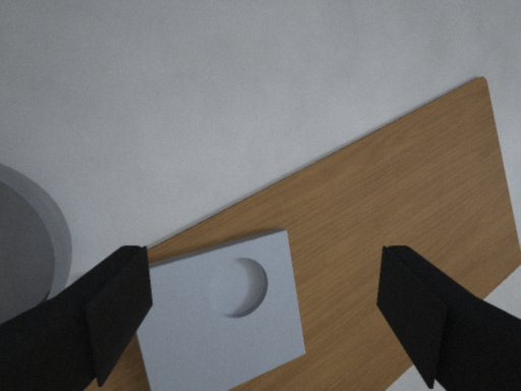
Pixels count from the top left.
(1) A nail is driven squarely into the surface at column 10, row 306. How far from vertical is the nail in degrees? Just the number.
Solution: 0
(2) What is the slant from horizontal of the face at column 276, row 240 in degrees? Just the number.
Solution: 0
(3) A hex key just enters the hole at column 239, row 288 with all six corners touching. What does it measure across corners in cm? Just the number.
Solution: 4.0
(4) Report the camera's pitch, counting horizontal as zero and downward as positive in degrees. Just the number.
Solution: 67
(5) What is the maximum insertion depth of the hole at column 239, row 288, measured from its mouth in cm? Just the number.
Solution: 0.6
